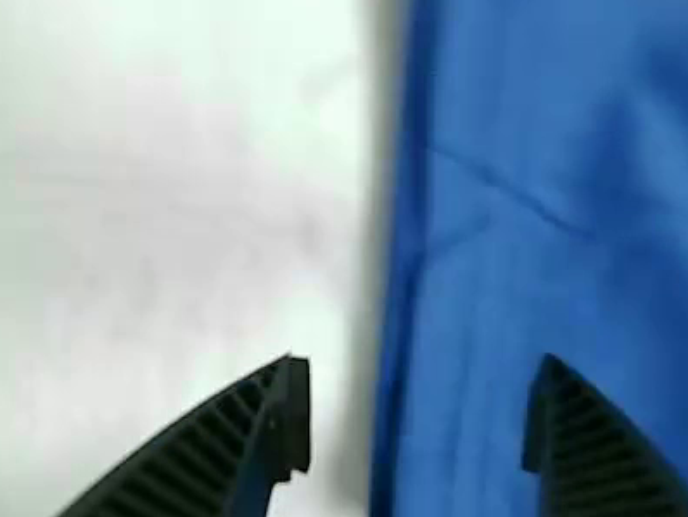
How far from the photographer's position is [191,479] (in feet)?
0.33

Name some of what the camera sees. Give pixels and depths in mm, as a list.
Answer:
- blue shirt (624, 165): 167 mm

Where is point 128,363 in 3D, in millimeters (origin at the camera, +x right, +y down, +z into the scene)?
(-49, 24, 179)

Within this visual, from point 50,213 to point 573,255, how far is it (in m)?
0.12

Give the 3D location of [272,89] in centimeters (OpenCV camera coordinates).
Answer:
(-1.6, -3.8, 17.6)

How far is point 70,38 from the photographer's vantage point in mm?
180

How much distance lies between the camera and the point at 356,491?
17.5 cm

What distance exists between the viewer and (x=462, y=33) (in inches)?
6.46

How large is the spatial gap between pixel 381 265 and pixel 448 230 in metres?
0.02

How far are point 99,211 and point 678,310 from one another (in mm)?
130

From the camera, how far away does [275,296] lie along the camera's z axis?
176 mm

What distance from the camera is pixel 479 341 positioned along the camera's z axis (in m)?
0.16

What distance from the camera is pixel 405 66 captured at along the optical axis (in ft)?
0.56

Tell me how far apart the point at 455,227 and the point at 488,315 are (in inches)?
0.78

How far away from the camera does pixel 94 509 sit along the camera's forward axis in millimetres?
93
